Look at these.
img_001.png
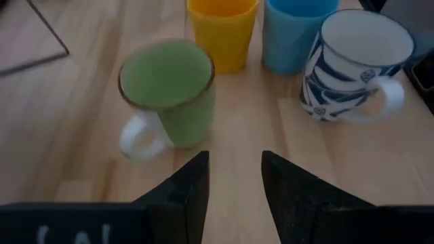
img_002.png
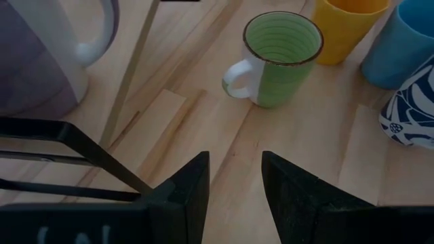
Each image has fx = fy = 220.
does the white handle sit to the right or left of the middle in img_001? right
